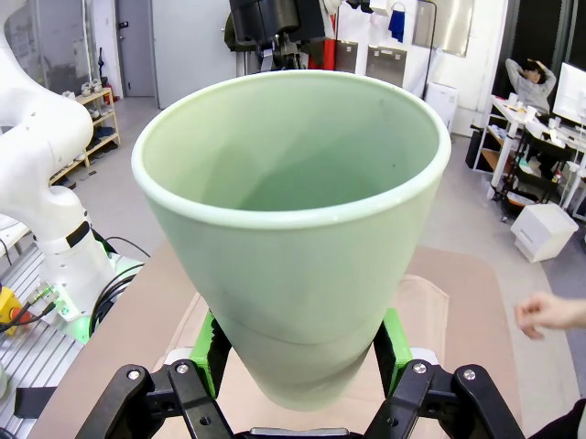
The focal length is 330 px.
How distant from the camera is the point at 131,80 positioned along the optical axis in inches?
166.64

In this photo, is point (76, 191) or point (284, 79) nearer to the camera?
point (284, 79)

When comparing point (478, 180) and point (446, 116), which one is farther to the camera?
point (446, 116)

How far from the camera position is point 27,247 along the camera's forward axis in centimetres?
70.3

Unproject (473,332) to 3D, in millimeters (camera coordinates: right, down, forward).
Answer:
(254, 151, 416)

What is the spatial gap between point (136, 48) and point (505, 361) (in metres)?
5.17

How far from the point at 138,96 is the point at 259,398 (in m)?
5.16

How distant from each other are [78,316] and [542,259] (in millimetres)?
2435

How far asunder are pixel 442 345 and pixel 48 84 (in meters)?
3.29

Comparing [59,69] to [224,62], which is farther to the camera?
[224,62]

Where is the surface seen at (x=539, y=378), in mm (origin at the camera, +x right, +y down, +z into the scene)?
(1170, 727, 1176)

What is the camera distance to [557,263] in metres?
1.81

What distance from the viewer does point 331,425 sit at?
1.019 ft

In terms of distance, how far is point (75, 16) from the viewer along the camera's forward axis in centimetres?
213.7

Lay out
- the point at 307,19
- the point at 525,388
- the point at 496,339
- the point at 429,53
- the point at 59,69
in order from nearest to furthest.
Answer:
1. the point at 307,19
2. the point at 496,339
3. the point at 525,388
4. the point at 59,69
5. the point at 429,53

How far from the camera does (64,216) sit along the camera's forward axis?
463 mm

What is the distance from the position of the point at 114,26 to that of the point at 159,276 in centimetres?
493.1

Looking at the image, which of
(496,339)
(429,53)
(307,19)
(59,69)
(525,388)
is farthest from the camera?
(429,53)

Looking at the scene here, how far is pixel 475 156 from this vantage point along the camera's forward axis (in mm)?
2759

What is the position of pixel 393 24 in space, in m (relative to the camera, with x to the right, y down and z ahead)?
(1.003, -2.128, 2.920)

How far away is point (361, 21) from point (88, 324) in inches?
143.27

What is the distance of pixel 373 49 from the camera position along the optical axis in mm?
3208

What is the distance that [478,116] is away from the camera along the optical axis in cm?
333.7
